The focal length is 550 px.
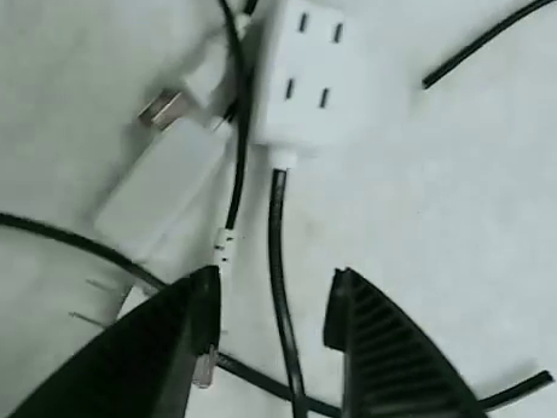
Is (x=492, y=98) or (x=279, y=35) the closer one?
(x=279, y=35)

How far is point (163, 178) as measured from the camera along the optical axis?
0.17m

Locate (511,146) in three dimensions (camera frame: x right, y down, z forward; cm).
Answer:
(8.2, -2.2, 20.1)

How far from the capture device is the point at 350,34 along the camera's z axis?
178mm

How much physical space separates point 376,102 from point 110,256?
110mm

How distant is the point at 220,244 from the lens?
0.20m

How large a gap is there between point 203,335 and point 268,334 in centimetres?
7.8

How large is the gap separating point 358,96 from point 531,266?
0.09m

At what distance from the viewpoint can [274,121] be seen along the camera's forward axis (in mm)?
174

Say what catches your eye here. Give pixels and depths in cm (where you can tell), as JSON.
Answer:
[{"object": "black cord", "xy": [274, 233]}, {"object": "white outlet block", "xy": [311, 68], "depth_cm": 17.6}, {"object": "loose plug", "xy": [185, 97], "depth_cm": 17.9}]

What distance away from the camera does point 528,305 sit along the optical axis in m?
0.20

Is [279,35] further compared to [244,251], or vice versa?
[244,251]

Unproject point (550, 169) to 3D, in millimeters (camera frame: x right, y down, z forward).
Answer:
(96, -14, 202)

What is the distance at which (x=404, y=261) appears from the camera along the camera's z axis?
0.20 metres

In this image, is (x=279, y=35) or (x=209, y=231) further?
(x=209, y=231)

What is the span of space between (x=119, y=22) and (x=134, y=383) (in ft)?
0.48

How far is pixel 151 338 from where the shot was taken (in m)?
0.11

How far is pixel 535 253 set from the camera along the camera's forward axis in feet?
0.66
